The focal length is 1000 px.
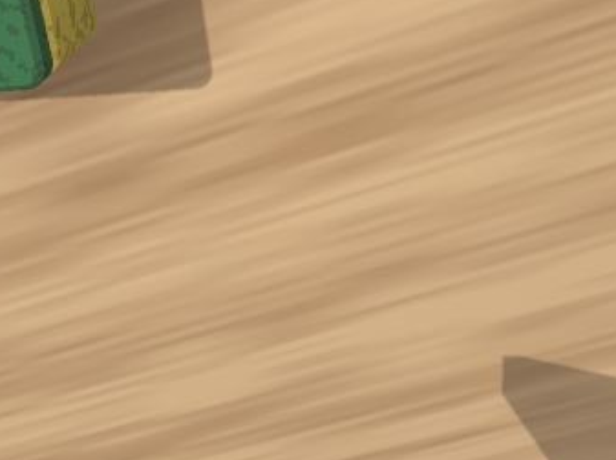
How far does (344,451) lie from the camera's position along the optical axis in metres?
0.21

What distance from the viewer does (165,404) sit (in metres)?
0.21

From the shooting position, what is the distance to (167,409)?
0.699ft

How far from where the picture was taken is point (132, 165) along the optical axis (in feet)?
0.62

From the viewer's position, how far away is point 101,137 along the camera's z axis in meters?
0.19

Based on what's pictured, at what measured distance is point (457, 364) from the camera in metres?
0.20

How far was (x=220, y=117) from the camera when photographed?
0.18m

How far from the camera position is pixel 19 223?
19.7 centimetres

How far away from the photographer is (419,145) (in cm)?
18.3
